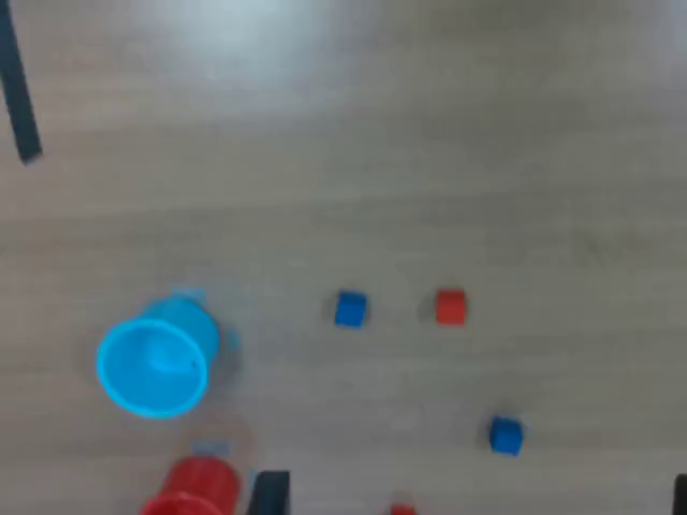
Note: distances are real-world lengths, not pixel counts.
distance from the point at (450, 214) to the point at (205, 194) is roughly 8.8 in
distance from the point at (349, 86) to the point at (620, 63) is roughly 8.8 in
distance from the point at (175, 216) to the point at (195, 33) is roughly 6.4 in
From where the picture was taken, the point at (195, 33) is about 21.9 in away.
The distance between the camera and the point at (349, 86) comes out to 22.1 in.
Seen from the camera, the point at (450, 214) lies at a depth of 23.4 in.
